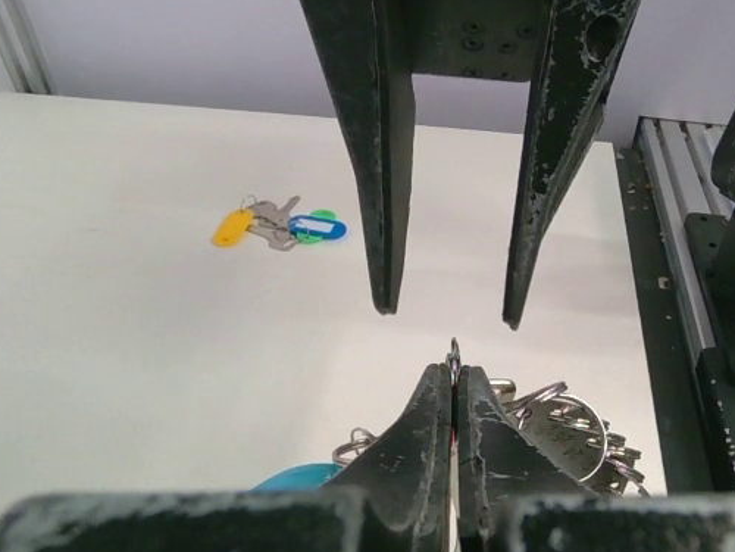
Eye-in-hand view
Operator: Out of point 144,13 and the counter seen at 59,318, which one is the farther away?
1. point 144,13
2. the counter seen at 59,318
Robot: 1
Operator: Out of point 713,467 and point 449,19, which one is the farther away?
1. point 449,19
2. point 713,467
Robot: 2
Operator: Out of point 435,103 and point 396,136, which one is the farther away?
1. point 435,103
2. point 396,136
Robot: 1
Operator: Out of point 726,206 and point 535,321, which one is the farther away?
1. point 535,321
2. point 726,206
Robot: 2
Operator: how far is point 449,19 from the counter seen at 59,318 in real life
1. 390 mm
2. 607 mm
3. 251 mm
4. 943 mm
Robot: 1
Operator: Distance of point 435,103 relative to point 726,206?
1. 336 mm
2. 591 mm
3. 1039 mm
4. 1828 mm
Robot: 1
